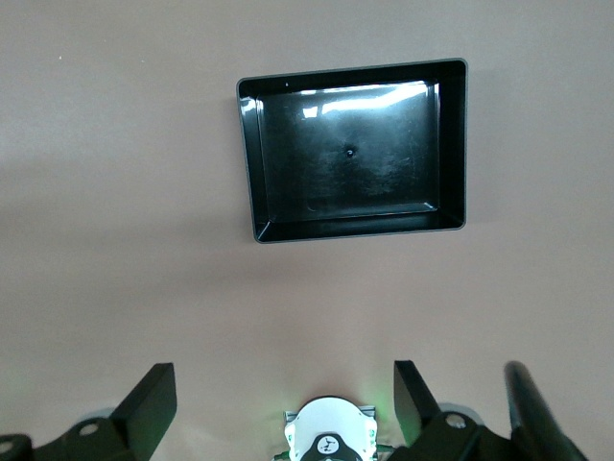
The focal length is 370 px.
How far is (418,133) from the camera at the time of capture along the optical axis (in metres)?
0.612

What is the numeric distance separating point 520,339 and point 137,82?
2.691 feet

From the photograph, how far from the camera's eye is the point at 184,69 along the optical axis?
23.51 inches

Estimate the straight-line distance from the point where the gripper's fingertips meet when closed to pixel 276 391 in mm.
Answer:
641

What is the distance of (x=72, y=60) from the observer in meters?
0.598

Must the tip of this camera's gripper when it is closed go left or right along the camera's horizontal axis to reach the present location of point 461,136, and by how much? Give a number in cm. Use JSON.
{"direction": "right", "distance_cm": 23.7}

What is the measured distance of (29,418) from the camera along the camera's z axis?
786 millimetres

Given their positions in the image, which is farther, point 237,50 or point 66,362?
point 66,362

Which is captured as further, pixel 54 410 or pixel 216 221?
pixel 54 410

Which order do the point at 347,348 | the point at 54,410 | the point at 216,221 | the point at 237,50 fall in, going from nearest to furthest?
the point at 237,50 → the point at 216,221 → the point at 347,348 → the point at 54,410

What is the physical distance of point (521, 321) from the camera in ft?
2.253

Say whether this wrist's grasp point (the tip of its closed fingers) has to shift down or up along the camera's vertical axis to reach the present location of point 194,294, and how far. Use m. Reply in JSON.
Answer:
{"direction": "down", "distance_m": 0.058}

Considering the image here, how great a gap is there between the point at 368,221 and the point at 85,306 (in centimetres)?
56.4

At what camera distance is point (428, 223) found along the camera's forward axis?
2.012 ft

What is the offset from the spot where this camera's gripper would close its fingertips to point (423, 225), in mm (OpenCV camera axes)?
(199, -71, 449)

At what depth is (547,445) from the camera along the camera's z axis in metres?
0.091

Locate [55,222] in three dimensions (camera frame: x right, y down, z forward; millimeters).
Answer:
(-463, -18, 669)

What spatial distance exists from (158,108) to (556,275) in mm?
753

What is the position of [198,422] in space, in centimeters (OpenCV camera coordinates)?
(-23.3, 39.8, 77.3)

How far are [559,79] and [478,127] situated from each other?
0.139m

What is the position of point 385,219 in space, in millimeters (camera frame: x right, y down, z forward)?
(131, -22, 642)

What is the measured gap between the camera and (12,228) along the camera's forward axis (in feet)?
2.213

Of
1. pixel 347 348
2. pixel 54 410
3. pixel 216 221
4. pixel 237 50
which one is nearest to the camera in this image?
pixel 237 50

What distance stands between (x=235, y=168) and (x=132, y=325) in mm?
372

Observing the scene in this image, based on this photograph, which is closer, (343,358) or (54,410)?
(343,358)

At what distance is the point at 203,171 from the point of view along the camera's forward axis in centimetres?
63.9

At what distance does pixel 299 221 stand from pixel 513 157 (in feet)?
1.230
